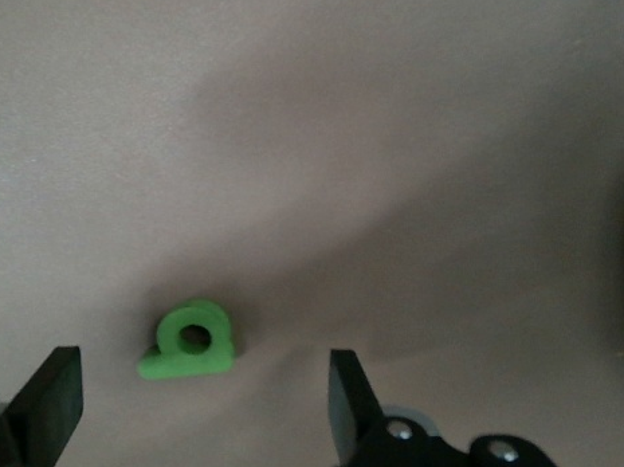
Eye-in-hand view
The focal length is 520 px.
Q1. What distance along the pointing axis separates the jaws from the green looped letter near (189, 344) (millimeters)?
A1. 13 mm

